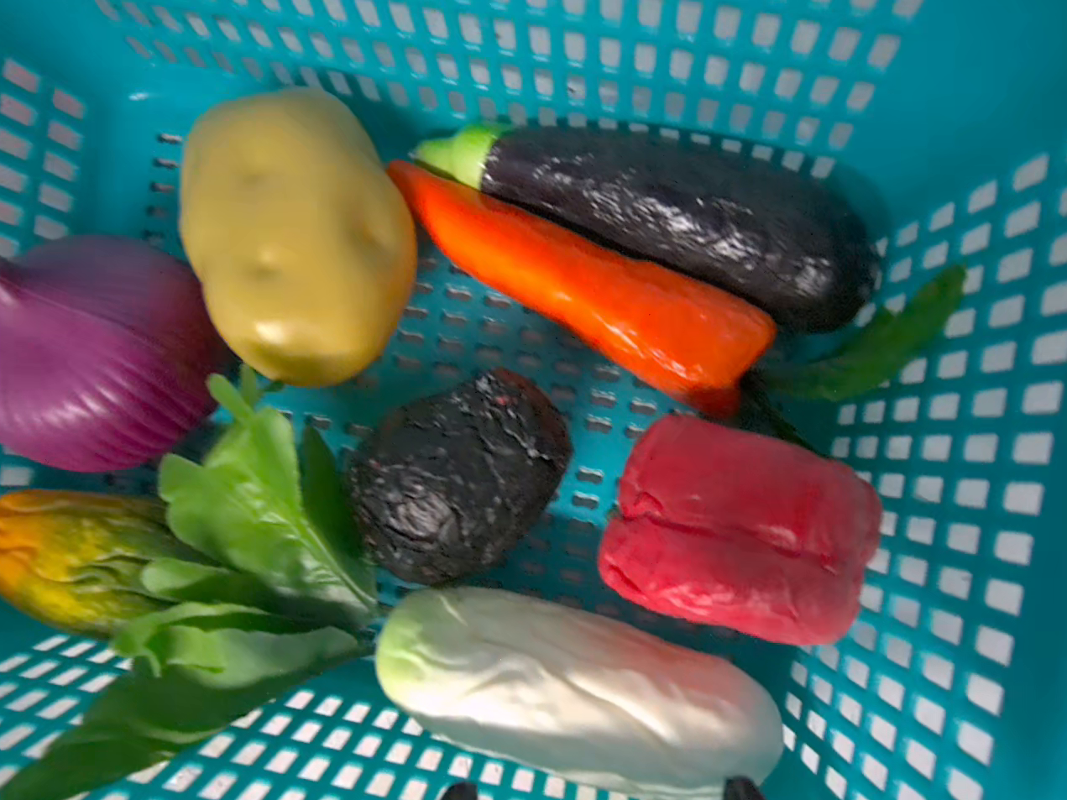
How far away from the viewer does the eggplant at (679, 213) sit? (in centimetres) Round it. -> 18cm.
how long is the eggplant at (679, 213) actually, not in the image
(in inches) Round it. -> 5in.
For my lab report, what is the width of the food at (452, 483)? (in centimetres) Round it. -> 7cm.
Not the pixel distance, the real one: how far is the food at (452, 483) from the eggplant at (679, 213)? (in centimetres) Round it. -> 10cm.
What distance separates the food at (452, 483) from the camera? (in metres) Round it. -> 0.16m.
